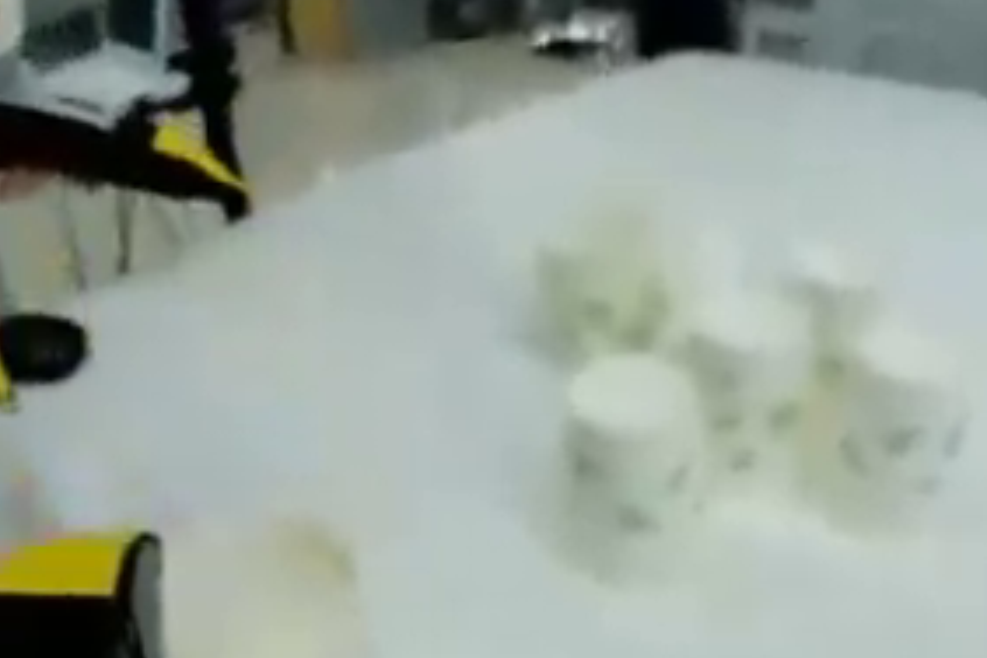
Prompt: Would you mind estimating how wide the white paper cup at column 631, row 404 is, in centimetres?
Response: 5.2 cm

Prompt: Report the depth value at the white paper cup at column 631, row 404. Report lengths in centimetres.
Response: 27.7 cm

